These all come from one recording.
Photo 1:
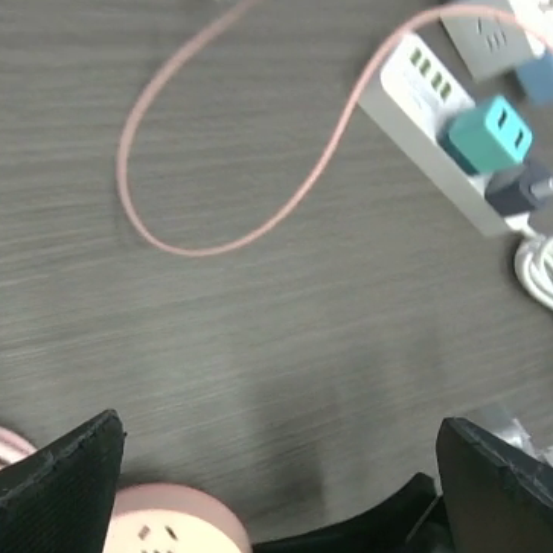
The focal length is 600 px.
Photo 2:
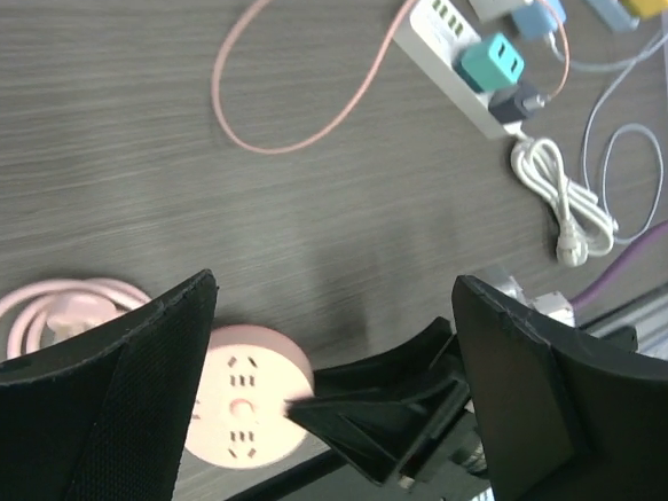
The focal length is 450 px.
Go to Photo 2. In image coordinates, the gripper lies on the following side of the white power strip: left.
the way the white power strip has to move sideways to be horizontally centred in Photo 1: left.
